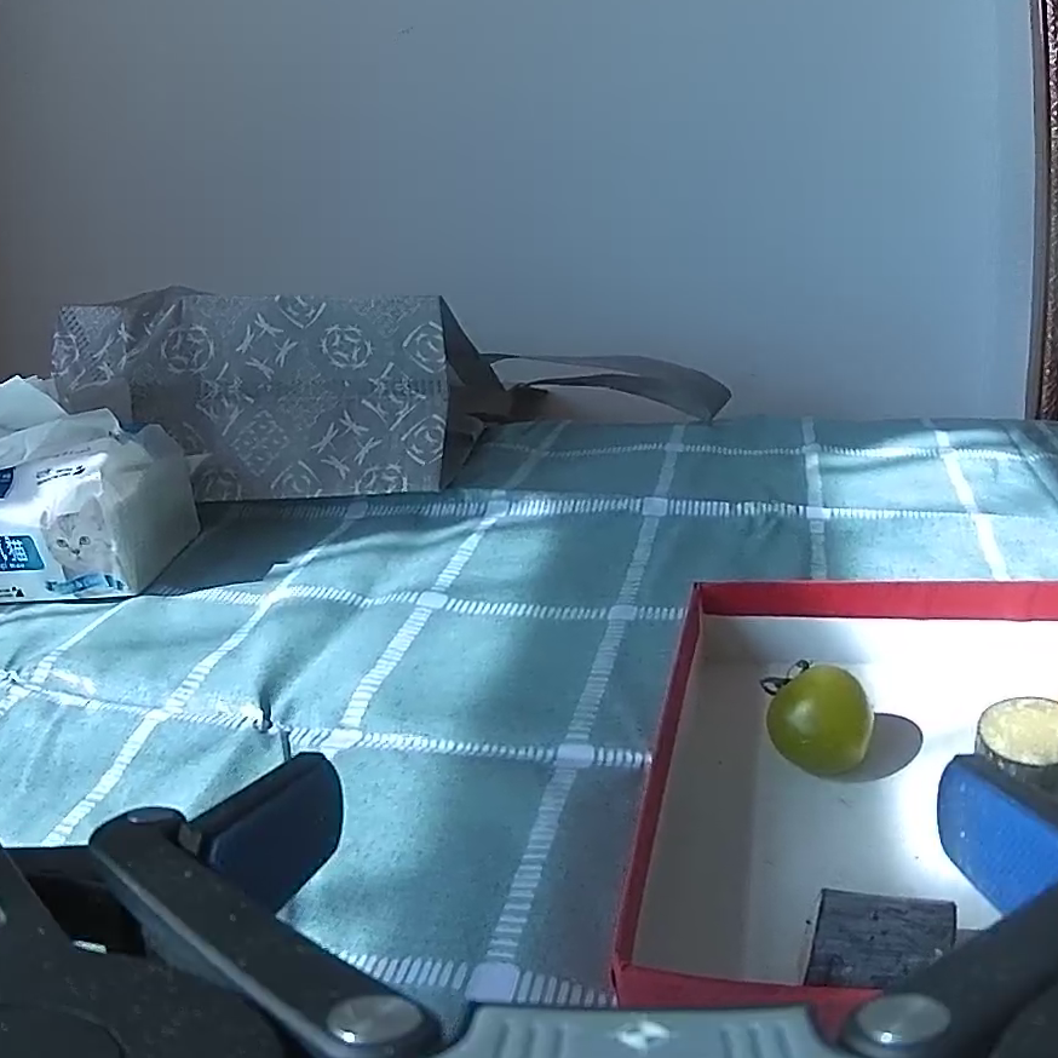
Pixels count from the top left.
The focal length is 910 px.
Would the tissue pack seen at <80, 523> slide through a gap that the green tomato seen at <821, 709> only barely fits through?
No.
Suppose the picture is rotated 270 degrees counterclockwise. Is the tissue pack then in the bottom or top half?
Top.
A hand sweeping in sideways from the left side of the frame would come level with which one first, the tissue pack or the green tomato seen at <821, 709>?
The tissue pack.
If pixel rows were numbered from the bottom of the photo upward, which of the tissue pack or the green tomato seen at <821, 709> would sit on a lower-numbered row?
The green tomato.
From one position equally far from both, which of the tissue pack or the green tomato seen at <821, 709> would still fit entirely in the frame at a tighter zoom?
The green tomato.
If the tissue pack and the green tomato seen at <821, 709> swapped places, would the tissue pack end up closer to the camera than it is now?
Yes.
